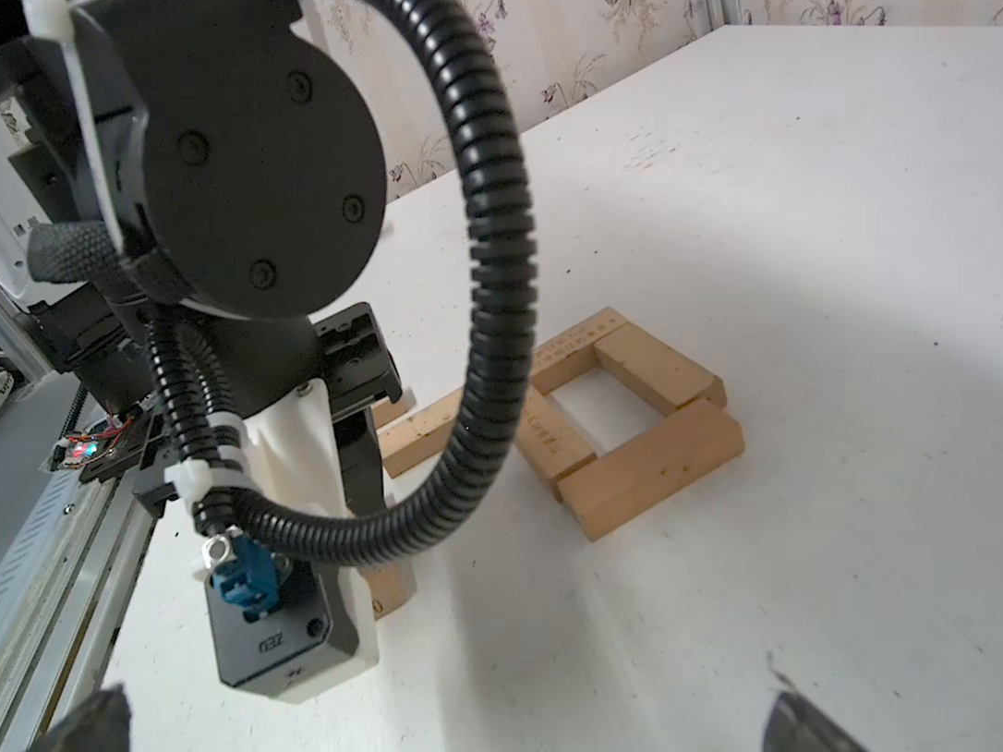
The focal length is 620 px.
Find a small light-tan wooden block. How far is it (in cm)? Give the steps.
Location: (693, 442)
Edge pixels: (573, 513), (732, 418)
Apparent size = √((732 − 573)² + (513 − 418)²) = 185 px
True size ≈ 7.6 cm
Depth = focal length × true size ÷ apparent size = 620 × 7.6 ÷ 185 = 25.5 cm
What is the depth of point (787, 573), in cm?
21.1
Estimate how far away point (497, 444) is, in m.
0.10
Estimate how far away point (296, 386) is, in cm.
22.3
